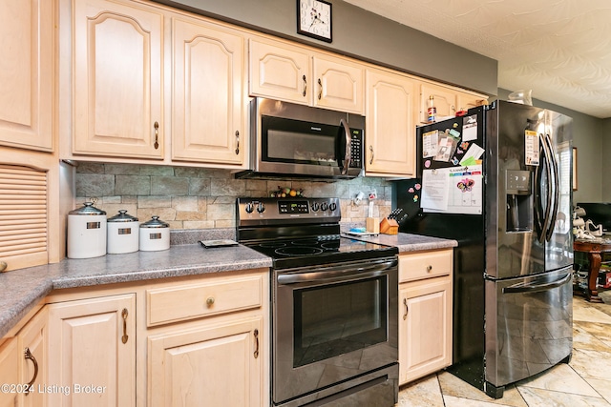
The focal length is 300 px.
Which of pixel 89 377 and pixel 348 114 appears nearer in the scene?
pixel 89 377

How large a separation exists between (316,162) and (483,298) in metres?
1.34

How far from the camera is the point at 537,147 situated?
1916 millimetres

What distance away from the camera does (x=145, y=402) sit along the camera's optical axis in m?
1.22

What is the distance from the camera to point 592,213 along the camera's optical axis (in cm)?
430

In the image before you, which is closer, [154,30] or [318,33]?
[154,30]

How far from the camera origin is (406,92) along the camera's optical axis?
7.49ft

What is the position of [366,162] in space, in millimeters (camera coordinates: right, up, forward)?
(422, 286, 2119)

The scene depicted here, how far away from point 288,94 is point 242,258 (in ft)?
3.36

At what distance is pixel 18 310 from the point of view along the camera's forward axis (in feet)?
2.66

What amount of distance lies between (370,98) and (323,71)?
0.41 m

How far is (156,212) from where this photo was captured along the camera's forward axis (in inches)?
71.3

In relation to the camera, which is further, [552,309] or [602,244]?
[602,244]

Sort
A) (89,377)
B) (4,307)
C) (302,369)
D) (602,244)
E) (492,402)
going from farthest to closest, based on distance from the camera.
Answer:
(602,244) > (492,402) > (302,369) > (89,377) > (4,307)

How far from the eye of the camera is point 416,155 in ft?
7.68

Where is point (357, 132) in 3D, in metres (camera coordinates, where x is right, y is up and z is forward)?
(0.35, 0.48, 2.03)

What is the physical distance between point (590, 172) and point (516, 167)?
4.12 meters

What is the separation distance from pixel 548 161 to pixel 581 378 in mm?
1482

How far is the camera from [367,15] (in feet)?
6.84

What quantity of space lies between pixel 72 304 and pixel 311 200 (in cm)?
146

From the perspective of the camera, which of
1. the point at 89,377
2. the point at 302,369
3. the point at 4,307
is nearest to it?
the point at 4,307

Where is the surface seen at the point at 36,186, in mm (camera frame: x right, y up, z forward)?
(-1128, 72, 1277)

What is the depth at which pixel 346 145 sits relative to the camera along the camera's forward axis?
75.9 inches
